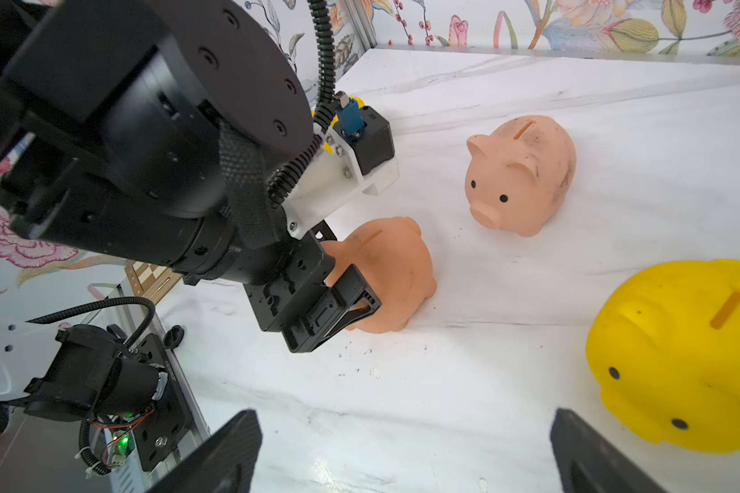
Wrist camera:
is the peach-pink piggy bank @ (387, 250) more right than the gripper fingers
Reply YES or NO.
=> NO
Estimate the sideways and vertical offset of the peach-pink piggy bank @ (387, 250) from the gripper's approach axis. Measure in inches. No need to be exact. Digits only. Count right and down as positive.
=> [-1, 1]
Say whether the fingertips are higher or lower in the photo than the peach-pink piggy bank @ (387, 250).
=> lower
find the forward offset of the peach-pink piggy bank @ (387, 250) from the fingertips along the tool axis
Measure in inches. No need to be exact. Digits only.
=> 7
